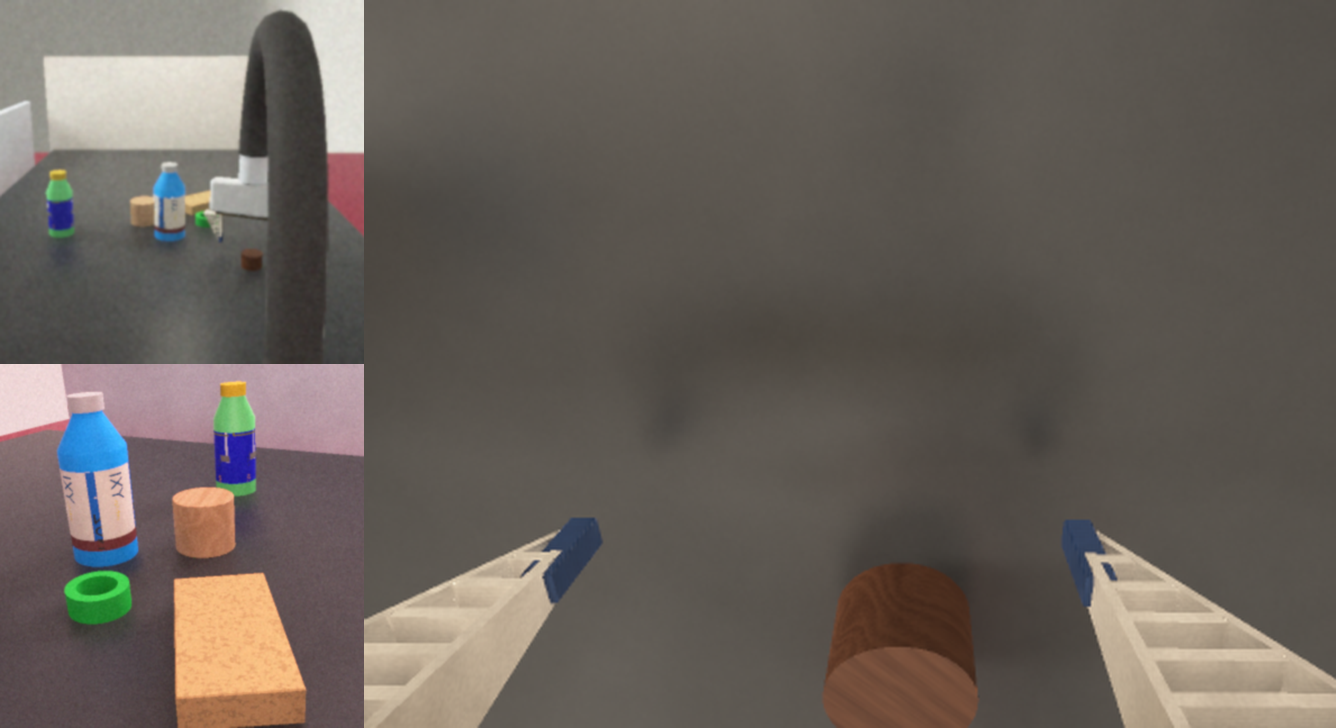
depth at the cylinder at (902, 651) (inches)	5.1
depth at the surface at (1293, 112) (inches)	3.9
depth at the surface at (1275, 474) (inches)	5.1
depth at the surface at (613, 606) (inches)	6.6
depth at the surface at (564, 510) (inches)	6.1
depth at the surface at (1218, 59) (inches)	3.8
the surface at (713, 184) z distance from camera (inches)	4.6
